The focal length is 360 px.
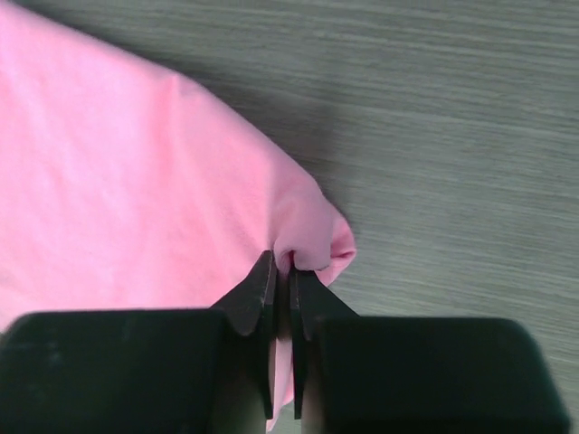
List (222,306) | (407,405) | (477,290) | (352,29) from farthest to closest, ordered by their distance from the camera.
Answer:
(477,290) > (352,29) > (222,306) > (407,405)

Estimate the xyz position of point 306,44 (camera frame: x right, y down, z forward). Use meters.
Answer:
(0.008, -0.089, 0.183)

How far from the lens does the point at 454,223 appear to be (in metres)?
0.198

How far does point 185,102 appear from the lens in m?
0.183

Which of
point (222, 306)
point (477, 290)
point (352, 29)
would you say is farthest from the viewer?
point (477, 290)

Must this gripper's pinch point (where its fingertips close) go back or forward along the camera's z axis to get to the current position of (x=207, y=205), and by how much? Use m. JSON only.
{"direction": "forward", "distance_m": 0.045}

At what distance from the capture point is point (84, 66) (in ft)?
0.622

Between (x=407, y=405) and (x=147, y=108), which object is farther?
(x=147, y=108)

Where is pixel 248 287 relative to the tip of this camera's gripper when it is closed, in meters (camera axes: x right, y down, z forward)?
(-0.009, 0.002, -0.049)

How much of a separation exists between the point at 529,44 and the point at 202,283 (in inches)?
8.27

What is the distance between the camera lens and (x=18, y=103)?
0.651 feet

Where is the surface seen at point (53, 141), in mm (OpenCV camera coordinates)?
(-137, -43, 202)

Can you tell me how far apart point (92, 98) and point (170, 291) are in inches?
4.65

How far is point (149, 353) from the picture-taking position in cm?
3.2

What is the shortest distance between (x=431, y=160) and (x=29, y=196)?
0.235m

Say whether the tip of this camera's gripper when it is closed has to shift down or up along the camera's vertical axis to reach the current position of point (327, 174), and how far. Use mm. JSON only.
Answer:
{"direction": "up", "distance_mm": 42}

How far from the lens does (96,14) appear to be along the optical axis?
0.640 ft

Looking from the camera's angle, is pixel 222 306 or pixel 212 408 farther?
pixel 222 306

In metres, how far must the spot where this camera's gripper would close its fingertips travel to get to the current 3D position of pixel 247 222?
0.047

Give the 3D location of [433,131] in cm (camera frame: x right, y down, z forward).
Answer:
(7.5, -4.5, 18.5)

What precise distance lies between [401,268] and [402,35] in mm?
126

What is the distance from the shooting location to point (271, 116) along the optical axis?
0.643 ft

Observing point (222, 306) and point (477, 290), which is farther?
point (477, 290)

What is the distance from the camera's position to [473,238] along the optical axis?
0.651 ft

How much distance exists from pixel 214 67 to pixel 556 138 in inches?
7.16

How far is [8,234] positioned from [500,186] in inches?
11.51

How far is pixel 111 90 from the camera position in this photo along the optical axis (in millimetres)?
191
